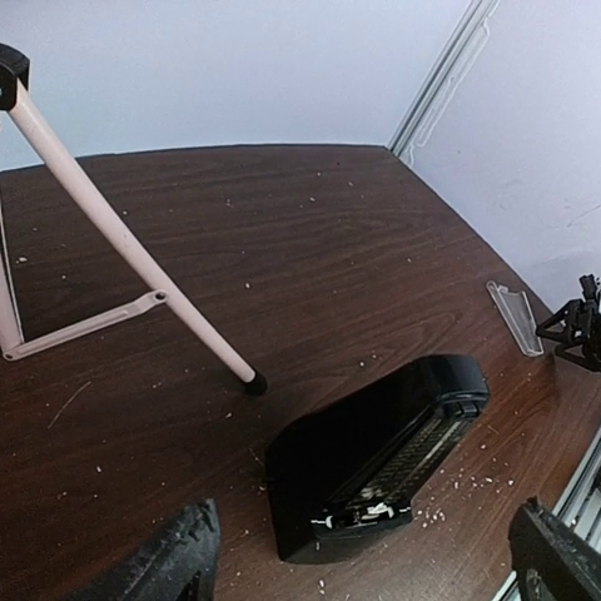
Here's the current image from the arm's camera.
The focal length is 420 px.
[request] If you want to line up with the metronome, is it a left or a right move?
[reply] left
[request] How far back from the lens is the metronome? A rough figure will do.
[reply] about 24 cm
